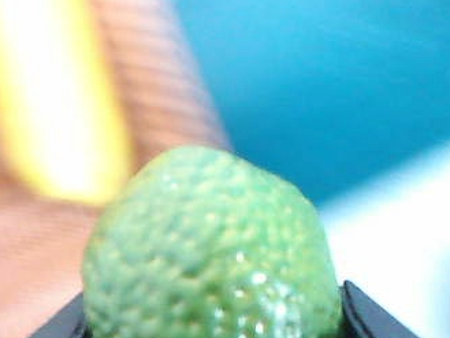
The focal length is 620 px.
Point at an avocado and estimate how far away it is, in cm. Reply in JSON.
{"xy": [212, 335], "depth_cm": 8.8}
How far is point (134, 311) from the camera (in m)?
0.092
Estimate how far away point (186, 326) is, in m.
0.089
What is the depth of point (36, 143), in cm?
27.3
